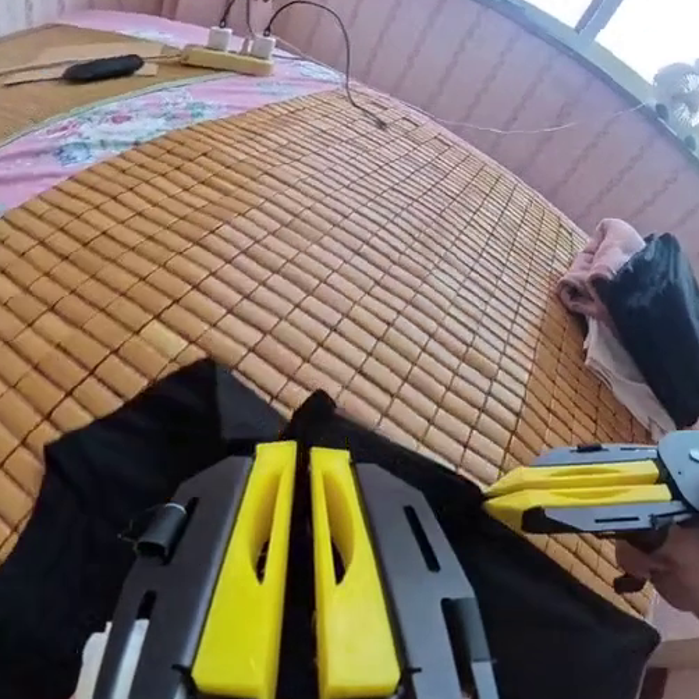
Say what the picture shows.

Two yellow and dark grey grippers are at a piece of black fabric on a bed covered with a tiled tan mat.

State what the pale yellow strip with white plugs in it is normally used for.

Supplying power to several electrical devices

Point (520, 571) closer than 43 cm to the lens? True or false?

true

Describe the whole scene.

A bed covered with a tan mat of small rectangular tiles stands beside a pink patterned wall, with a window at the upper right. A black cloth lies in front under yellow and dark grey gripper jaws, while a second similar gripper is held by a hand at the right. Folded pink and black fabrics lie at the right edge, and a power strip with plugs and cables sits at the far end near a pink floral cloth.

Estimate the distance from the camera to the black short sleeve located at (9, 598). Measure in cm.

13.2 cm

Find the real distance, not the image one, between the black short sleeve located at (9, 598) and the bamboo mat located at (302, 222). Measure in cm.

42.6 cm

